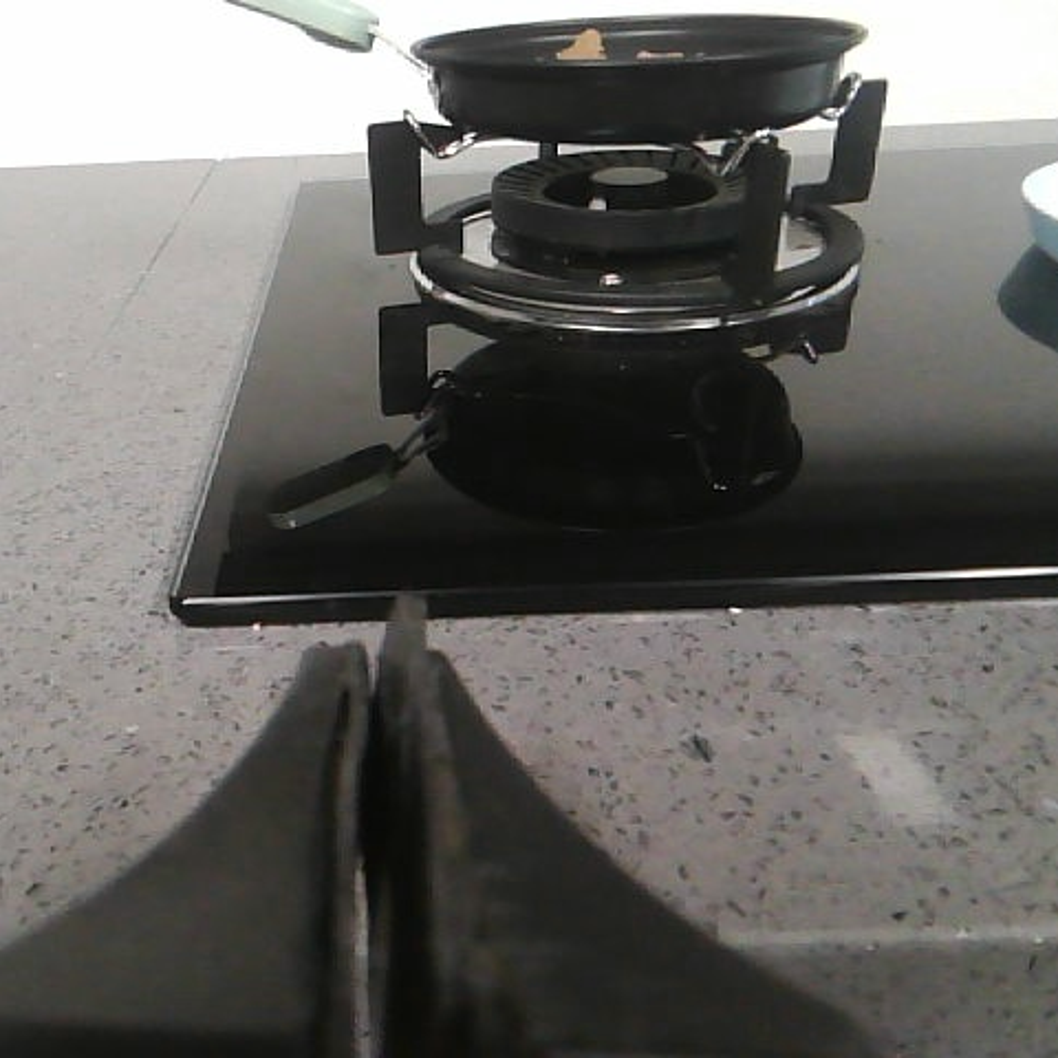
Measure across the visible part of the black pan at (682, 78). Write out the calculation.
Physical size ≈ 13.5 cm
Opposite edges: (435, 79), (838, 79)
Size in pixels = 838 − 435 = 403 px
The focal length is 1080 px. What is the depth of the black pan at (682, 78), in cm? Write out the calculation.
Depth = focal length × physical size ÷ size in pixels = 1080 × 13.5 ÷ 403 = 36.2 cm
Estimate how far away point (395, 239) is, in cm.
42.6
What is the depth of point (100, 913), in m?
0.066
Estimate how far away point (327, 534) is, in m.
0.273
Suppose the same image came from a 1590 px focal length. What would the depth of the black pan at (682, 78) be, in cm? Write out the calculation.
Depth = focal length × physical size ÷ size in pixels = 1590 × 13.5 ÷ 403 = 53.3 cm
